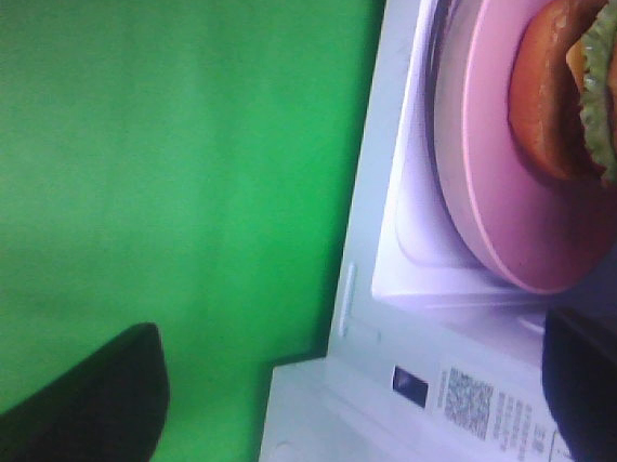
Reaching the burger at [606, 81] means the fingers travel 4.9 inches right, 1.5 inches up and 6.1 inches forward.
